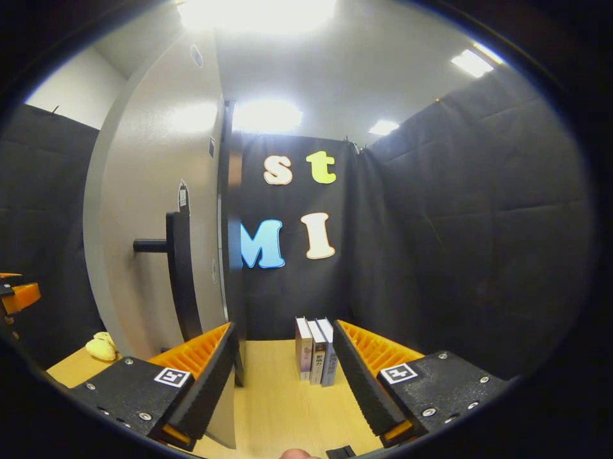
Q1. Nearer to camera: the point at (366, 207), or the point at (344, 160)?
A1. point at (366, 207)

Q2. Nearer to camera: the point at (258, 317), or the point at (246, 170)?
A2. point at (258, 317)

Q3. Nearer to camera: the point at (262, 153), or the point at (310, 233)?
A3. point at (310, 233)

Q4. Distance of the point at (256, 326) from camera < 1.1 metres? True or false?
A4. True.

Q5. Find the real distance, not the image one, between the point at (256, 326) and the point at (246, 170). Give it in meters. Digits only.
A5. 1.028

